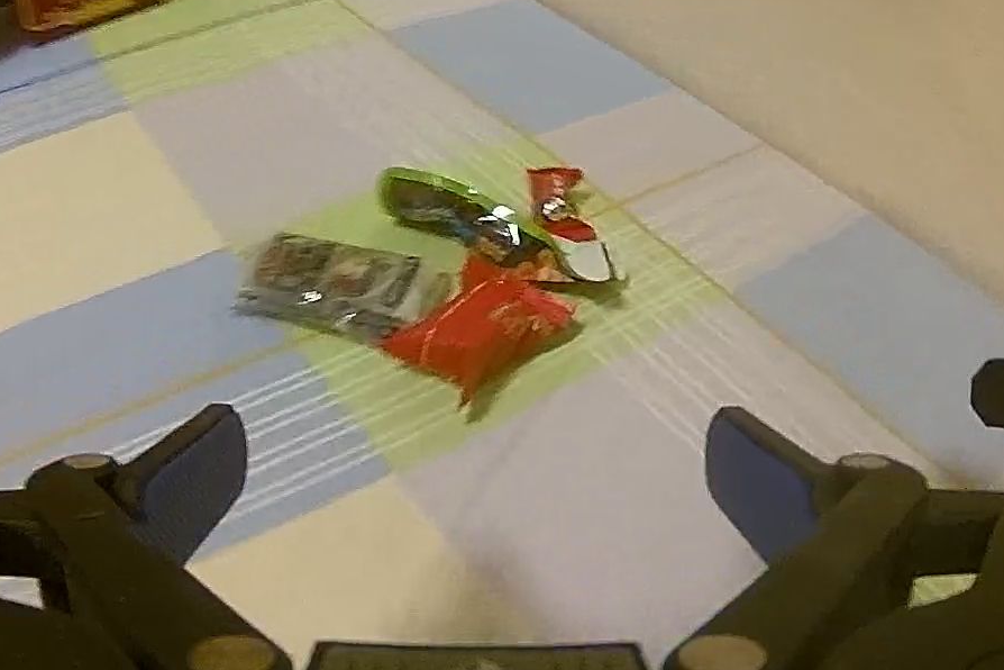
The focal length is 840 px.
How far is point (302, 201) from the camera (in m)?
0.409
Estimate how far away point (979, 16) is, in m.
0.338
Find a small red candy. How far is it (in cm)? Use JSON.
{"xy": [556, 199], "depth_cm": 39.6}
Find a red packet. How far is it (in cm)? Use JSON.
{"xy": [483, 334], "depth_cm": 31.1}
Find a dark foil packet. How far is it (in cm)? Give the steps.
Position in the image: (331, 278)
Endpoints: (335, 334), (352, 245)
Apparent size = √((352 - 335)² + (334 - 245)²) = 91 px
Physical size ≈ 3.9 cm
Distance = focal length × physical size / apparent size = 840 × 3.9 / 91 = 36.0 cm
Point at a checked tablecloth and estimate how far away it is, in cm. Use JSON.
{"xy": [73, 222], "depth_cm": 39.0}
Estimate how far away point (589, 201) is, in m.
0.419
